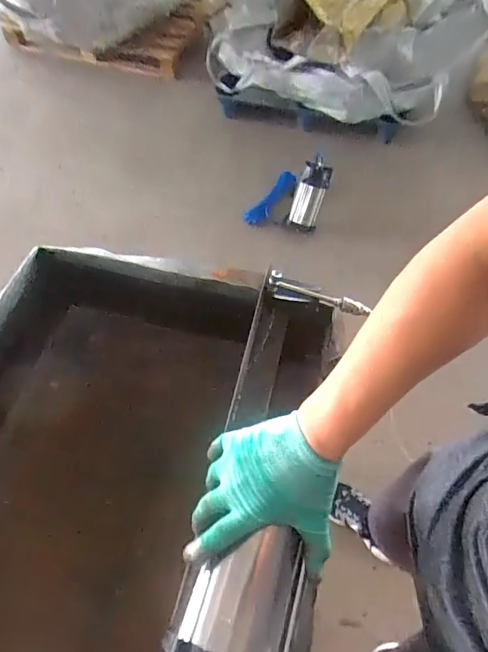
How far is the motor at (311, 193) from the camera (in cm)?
186.1
